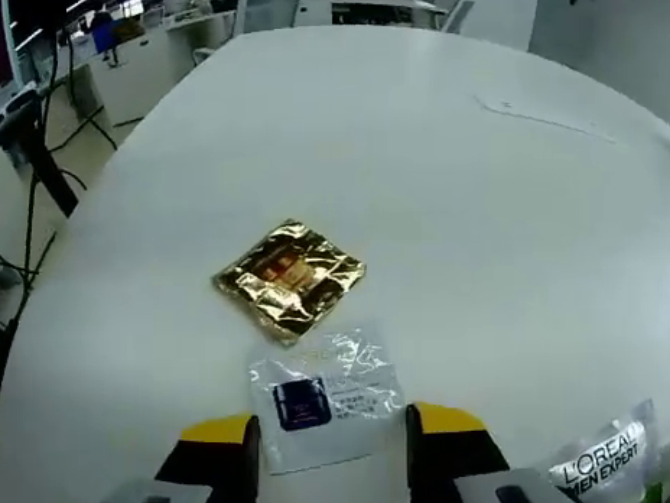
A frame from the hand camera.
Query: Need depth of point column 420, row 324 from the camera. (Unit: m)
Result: 0.15 metres.
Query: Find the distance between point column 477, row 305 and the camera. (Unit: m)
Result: 0.15 metres.
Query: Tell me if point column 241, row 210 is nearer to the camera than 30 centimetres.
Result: Yes.
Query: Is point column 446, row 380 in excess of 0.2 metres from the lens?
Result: No.
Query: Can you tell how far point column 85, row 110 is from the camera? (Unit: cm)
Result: 214 centimetres.
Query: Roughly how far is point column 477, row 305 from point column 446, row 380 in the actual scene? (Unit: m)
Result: 0.05 metres.
